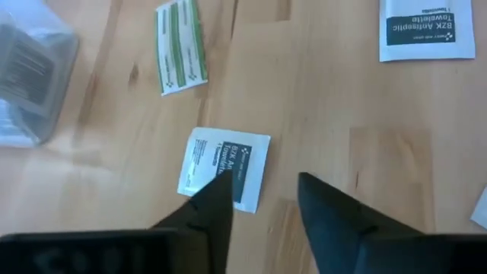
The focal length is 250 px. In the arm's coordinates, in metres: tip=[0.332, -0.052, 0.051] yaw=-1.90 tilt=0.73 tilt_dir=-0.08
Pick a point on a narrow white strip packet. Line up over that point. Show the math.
Narrow white strip packet: pixel (183, 74)
Where the gripper would land: (278, 194)
Gap right in the picture ≈ -0.069 m
Gap up in the picture ≈ 0.094 m
Picture right, in the arm's axes = (cos(yaw), sin(yaw)) = (cos(-1.90), sin(-1.90)) = (-0.323, -0.946)
Picture up, in the arm's axes = (-sin(yaw), cos(yaw)) = (0.946, -0.323)
Move = gap right · picture right + gap up · picture up = -0.069 · (-0.323, -0.946) + 0.094 · (0.946, -0.323) = (0.111, 0.035) m
Target = tip + move = (0.332, -0.052) + (0.111, 0.035) = (0.443, -0.017) m
Distance to move = √(0.111² + 0.035²) = 0.116 m
Lined up before moving (within 0.02 m)? 0.116 ≥ 0.02, so no
